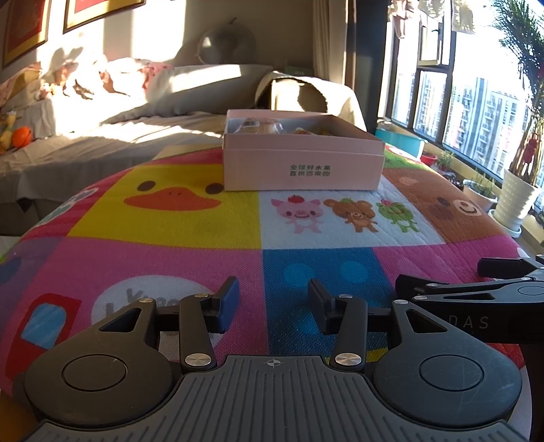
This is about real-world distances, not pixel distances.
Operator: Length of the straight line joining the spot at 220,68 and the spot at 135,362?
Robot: ~139.4 cm
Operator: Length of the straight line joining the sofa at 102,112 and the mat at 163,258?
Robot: ~148.5 cm
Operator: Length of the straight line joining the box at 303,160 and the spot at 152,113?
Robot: ~125.9 cm
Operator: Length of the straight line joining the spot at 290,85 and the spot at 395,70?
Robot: ~358.1 cm
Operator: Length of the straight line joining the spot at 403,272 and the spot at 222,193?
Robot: ~20.7 cm
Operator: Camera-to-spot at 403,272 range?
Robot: ~18.9 cm
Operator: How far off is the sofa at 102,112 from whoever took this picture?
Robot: ~113.9 cm
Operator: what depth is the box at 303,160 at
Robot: ~28.2 cm
